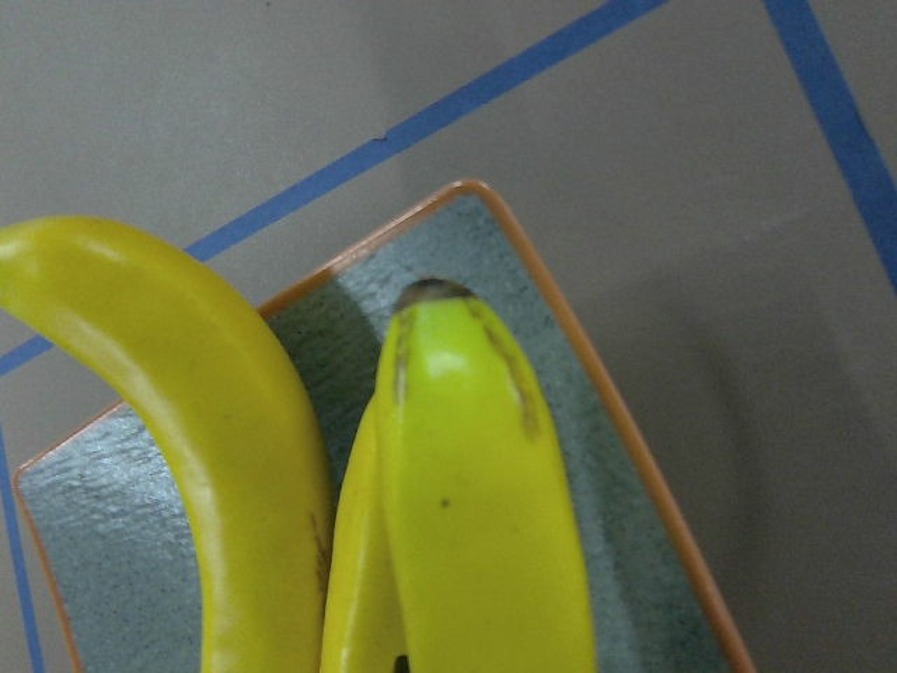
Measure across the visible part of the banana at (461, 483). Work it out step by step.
Actual size: about 3.4 cm
Opposite edges: (382, 497), (563, 466)
Size in pixels = sqrt((563 - 382)^2 + (497 - 466)^2) = 184 px
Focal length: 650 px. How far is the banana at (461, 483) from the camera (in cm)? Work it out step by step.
Distance = focal length * actual size / size in pixels = 650 * 3.4 / 184 = 12.0 cm
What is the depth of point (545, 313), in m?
0.152
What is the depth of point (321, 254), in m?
0.256
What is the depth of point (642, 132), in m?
0.203
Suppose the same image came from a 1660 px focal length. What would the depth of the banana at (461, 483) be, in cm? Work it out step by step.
Distance = focal length * actual size / size in pixels = 1660 * 3.4 / 184 = 30.7 cm
